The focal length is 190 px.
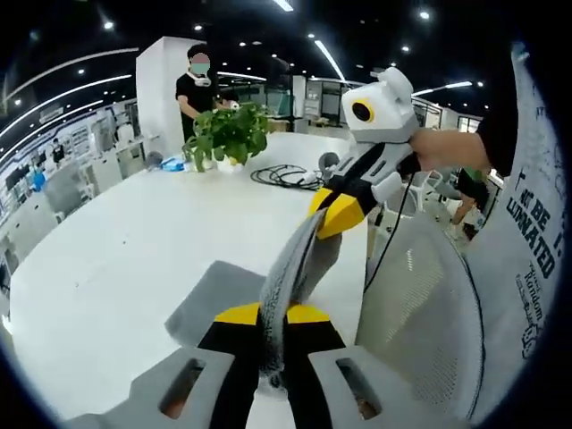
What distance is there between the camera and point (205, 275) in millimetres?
347

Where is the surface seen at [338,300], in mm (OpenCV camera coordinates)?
(107, 151, 312)

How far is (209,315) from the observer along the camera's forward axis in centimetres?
27.7

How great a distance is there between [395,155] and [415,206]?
1.34 metres

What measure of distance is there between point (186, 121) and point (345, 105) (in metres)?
1.63

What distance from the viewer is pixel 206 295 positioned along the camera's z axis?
310 millimetres

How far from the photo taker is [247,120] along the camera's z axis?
2.095 ft

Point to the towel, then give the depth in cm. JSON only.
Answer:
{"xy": [280, 282], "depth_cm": 10.5}

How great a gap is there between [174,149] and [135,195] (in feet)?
8.08

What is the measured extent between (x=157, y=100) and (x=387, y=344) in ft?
11.84

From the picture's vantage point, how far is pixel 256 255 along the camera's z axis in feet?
1.33

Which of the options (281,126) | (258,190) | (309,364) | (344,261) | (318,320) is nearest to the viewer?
(309,364)

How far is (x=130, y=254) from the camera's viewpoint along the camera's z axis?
37.3 centimetres

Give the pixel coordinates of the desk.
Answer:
(107,231)

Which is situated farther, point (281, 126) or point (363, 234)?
point (281, 126)

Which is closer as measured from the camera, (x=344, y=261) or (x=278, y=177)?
(x=344, y=261)

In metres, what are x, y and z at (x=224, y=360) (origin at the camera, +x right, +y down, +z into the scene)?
(-0.019, 0.050, 0.051)

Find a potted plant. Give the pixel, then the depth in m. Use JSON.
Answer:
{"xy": [231, 134], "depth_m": 0.644}

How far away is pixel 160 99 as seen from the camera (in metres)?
2.15

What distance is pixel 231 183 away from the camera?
2.311ft
